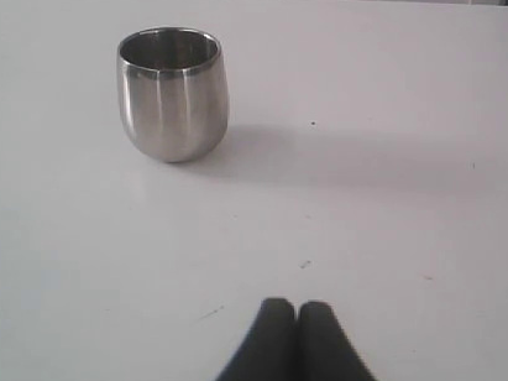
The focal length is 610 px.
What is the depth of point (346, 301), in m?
0.34
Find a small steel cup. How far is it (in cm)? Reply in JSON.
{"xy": [172, 77], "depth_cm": 38.5}
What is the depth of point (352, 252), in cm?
36.8
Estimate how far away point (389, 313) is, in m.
0.33
